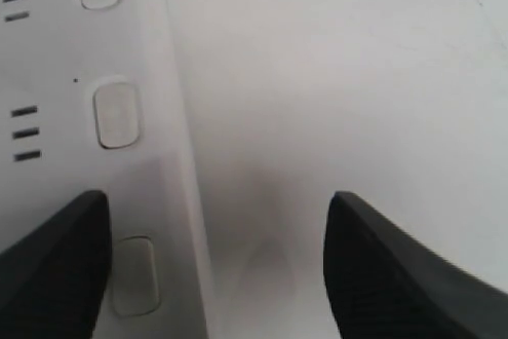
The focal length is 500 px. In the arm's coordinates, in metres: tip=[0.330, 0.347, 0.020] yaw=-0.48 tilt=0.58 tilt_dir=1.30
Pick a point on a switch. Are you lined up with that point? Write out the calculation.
Switch: pixel (132, 275)
Spot straight below the gripper: (228, 247)
Gap right in the picture ~ -0.021 m
Gap up in the picture ~ -0.005 m
Picture right, in the arm's axes = (cos(yaw), sin(yaw)) = (cos(-0.48), sin(-0.48)) = (0.887, -0.462)
Picture up, in the arm's axes = (-sin(yaw), cos(yaw)) = (0.462, 0.887)
Move = gap right * picture right + gap up * picture up = -0.021 * (0.887, -0.462) + (-0.005) * (0.462, 0.887) = (-0.021, 0.005) m
New position = tip + move = (0.330, 0.347) + (-0.021, 0.005) = (0.309, 0.352) m
Distance to move = sqrt((-0.021)**2 + 0.005**2) = 0.022 m
Lined up (within 0.02 m)? 0.022 >= 0.02, so no
